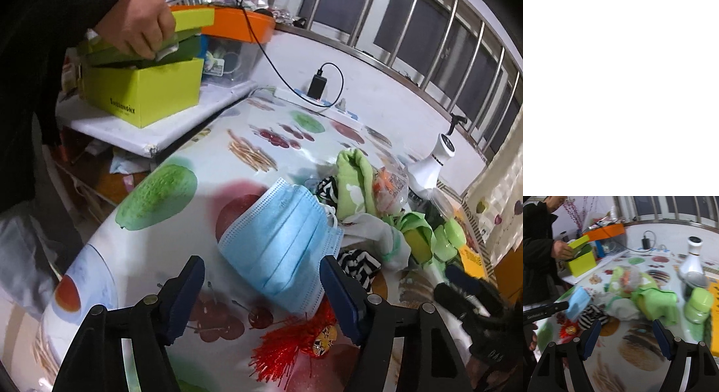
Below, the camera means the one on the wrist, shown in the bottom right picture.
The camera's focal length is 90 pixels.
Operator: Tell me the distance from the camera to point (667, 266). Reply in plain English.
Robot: Point (667, 266) appears at a camera distance of 33.2 cm.
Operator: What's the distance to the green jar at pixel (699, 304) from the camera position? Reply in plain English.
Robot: Judging by eye, the green jar at pixel (699, 304) is 11.3 cm from the camera.
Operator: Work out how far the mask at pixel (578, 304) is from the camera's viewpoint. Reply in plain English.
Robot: In camera coordinates, the mask at pixel (578, 304) has a depth of 21.7 cm.
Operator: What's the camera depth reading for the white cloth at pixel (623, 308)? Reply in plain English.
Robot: The white cloth at pixel (623, 308) is at a depth of 17.1 cm.
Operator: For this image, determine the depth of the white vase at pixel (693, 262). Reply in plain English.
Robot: The white vase at pixel (693, 262) lies at roughly 18.4 cm from the camera.
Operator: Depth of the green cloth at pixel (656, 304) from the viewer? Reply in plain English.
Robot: From the lens, the green cloth at pixel (656, 304) is about 14.9 cm away.
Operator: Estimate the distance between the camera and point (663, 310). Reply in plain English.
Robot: From the lens, point (663, 310) is about 15.3 cm away.
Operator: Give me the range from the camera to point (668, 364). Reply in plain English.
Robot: The camera is separated from point (668, 364) by 10.2 cm.
